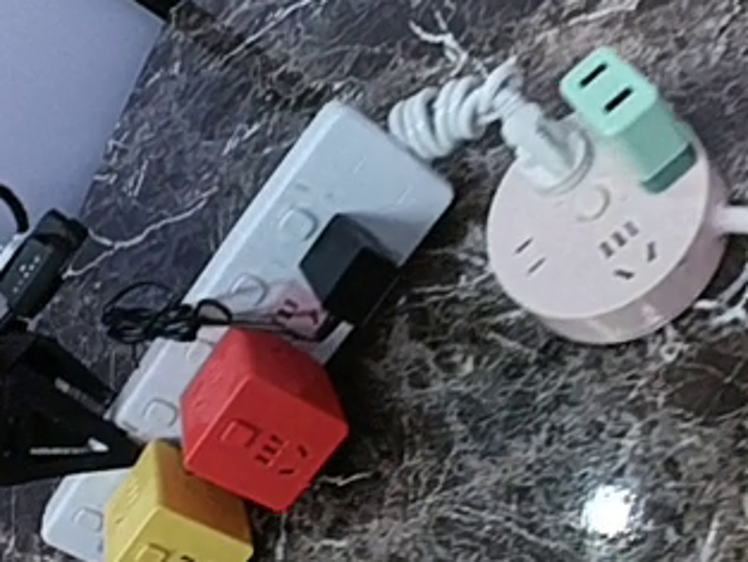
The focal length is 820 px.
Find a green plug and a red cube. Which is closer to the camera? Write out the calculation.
Green plug: at (610, 94), depth ≈ 28.2 cm
Red cube: at (264, 419), depth ≈ 36.3 cm
Compare the depths: 28.2 < 36.3
Closer: green plug
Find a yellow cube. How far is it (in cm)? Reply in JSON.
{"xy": [173, 532], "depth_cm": 36.6}
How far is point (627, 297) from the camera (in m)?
0.302
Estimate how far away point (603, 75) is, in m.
0.286
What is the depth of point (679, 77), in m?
0.364
